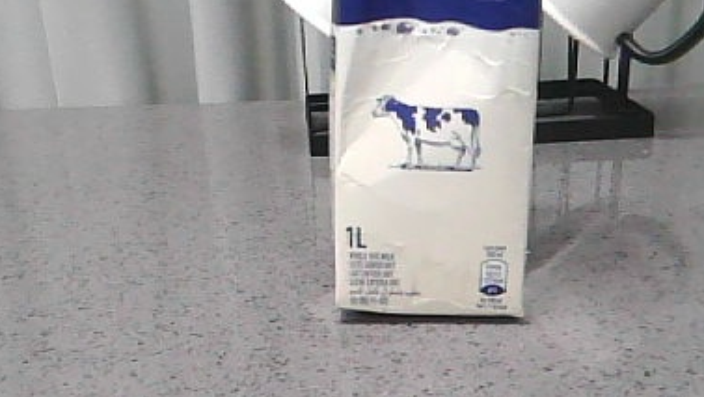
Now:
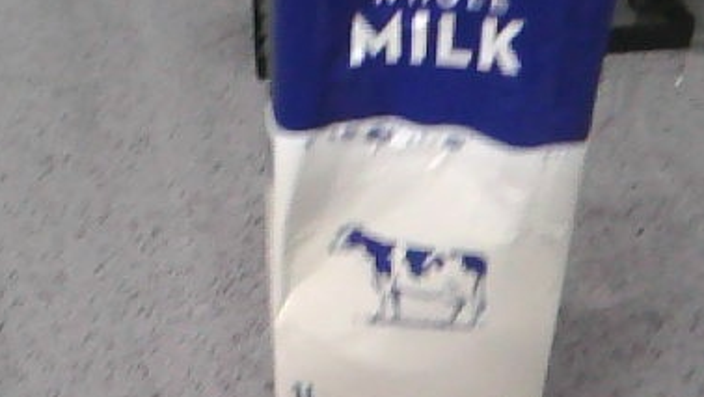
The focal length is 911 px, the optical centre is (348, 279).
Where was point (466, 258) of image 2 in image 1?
[464, 112]
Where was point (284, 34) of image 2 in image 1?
out of view
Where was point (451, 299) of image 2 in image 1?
[456, 147]
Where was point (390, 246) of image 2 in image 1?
[414, 106]
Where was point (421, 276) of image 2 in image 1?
[435, 130]
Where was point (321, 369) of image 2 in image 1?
[367, 211]
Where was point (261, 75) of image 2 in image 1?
[313, 154]
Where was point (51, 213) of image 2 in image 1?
[154, 217]
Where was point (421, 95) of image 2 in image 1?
[431, 1]
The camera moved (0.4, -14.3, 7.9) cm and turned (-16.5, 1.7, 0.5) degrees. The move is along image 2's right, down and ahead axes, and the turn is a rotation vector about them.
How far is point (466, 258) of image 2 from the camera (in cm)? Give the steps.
In image 1: (464, 112)
Lens distortion: small
With the camera's turn undone = (464, 112) rotated by (16.5, -1.7, -0.5) degrees = (444, -183)
Parallax in y = -183 - 258 = -441 px
Pixels from centre = -183 - 279 = -462 px
Depth = (focal length · move down - pixels from centre · move ahead) / parallax = (911 · (-14.3) - (-462) · 7.9) / (-441) = (-13027.3 - (-3649.8)) / (-441) = -9377.5 / (-441) = 21.3 cm
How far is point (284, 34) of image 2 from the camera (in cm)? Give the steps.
In image 1: out of view, so can't triangulate
Estimated depth ≈ 18.7 cm
